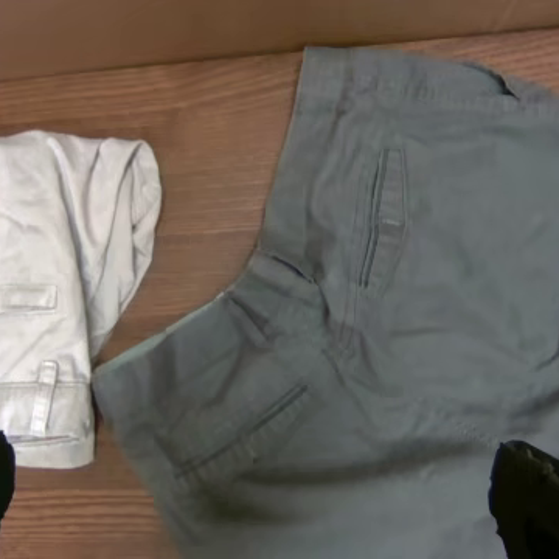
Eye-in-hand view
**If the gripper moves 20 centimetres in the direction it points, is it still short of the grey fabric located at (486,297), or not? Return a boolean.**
True

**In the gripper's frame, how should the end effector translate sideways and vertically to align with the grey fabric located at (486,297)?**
Move 19.0 centimetres to the right and 12.1 centimetres down.

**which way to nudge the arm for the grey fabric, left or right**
Right, no doubt.

